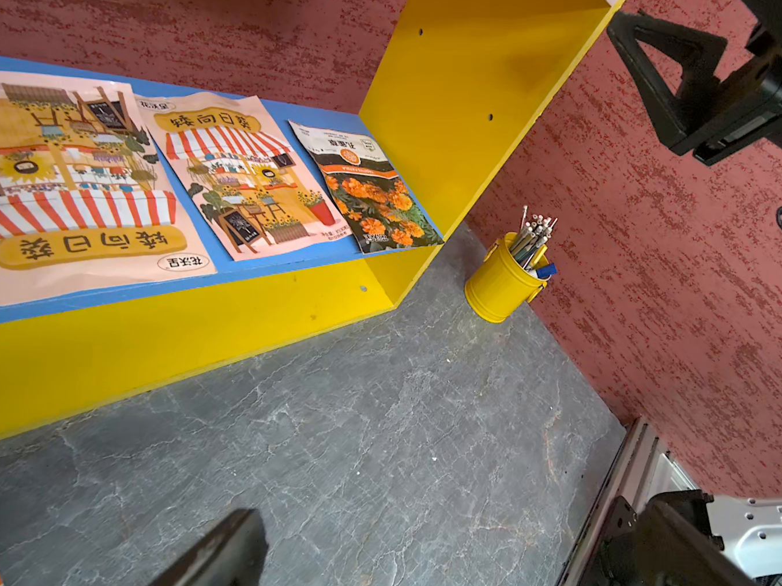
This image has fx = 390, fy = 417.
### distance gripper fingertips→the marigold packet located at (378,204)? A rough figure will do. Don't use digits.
Three hundred sixty-three millimetres.

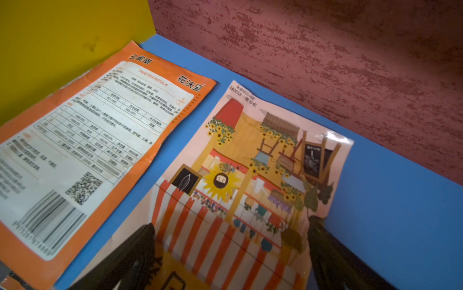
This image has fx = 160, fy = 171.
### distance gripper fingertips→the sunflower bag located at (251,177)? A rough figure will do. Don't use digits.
Thirty-nine millimetres.

